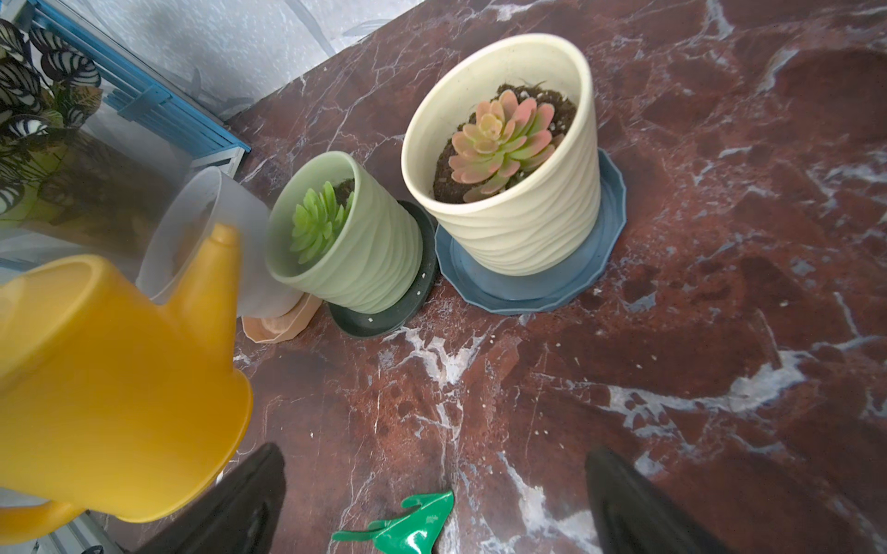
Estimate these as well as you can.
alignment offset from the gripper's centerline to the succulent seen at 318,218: Left 8.7 centimetres, up 2.2 centimetres.
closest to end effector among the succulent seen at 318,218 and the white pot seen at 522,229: The white pot.
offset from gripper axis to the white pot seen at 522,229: Right 4.5 centimetres, up 3.7 centimetres.
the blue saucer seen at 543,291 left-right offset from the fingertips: Right 7.5 centimetres.
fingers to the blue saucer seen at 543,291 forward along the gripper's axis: 12.9 centimetres.
